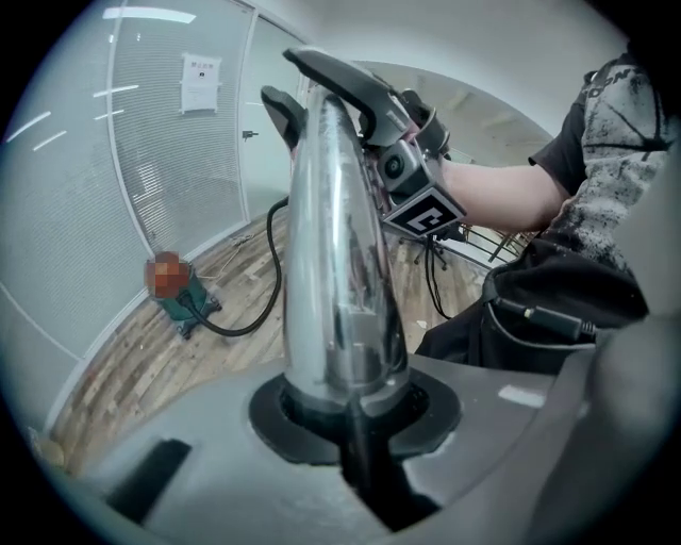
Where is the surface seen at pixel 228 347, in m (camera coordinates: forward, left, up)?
(0.793, 0.717, -0.480)

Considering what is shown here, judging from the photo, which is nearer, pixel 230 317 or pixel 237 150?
pixel 230 317

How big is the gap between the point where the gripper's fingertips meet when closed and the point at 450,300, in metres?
1.707

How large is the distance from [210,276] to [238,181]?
104.4 centimetres

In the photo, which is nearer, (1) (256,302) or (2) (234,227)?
(1) (256,302)

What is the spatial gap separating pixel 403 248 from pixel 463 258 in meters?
1.097

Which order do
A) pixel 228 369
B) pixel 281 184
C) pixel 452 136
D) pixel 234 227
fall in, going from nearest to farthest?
1. pixel 228 369
2. pixel 234 227
3. pixel 281 184
4. pixel 452 136

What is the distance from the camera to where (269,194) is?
6.431ft

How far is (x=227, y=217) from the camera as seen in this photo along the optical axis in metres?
1.473

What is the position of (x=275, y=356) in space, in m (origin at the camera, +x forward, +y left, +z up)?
(0.836, 0.417, -0.515)

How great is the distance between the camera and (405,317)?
1213 millimetres

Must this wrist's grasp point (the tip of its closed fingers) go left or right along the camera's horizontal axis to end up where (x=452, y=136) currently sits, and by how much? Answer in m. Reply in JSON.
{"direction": "right", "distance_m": 3.291}

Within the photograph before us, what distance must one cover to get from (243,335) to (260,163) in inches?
73.48

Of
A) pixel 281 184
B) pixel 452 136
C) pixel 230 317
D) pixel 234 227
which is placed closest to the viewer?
pixel 230 317

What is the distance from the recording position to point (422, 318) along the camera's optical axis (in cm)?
122.6

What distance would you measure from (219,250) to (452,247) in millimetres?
3019

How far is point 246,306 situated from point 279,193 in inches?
70.61

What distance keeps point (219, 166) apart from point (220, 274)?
102.2 centimetres

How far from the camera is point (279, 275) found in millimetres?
1285

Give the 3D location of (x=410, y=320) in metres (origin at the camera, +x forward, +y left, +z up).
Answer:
(1.195, -0.513, -0.413)

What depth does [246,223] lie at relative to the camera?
5.712ft

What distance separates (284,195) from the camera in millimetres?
2276

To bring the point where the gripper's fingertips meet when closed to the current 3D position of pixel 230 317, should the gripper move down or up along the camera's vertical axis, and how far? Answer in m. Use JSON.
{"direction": "down", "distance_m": 0.279}

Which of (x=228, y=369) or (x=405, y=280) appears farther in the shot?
(x=405, y=280)

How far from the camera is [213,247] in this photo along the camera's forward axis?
1365 millimetres

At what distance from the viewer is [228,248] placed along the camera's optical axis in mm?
1393

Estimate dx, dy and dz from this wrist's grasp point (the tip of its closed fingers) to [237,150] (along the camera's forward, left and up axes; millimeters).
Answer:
(1105, 1094, 1249)
